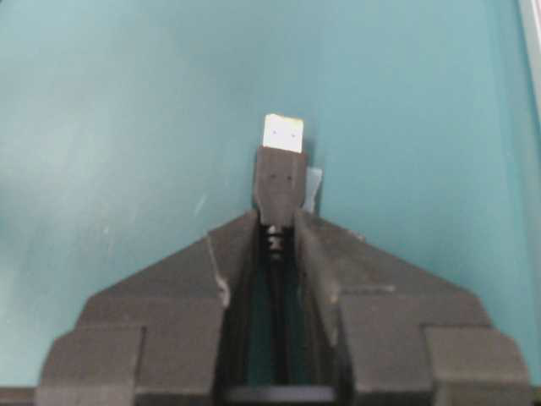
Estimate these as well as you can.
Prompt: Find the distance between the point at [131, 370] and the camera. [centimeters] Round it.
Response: approximately 7cm

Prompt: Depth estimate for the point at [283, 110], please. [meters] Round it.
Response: approximately 0.17m

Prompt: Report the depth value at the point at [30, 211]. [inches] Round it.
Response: approximately 6in

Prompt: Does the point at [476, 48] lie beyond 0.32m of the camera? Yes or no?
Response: no

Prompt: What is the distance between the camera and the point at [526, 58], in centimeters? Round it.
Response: approximately 18cm

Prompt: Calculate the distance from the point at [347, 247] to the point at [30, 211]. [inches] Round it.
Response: approximately 4in

